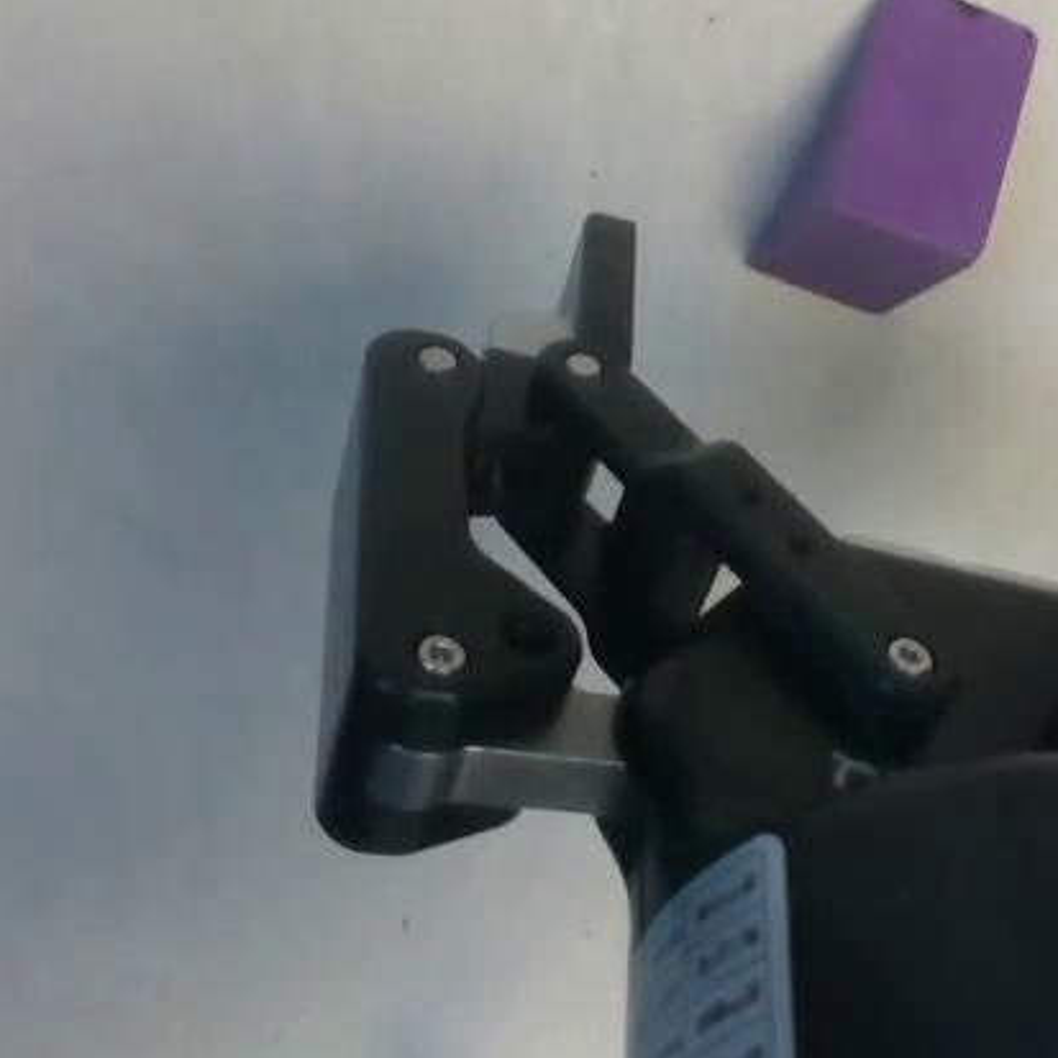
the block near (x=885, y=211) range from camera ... 258 mm
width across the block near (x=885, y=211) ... 33 mm
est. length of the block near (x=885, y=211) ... 56 mm
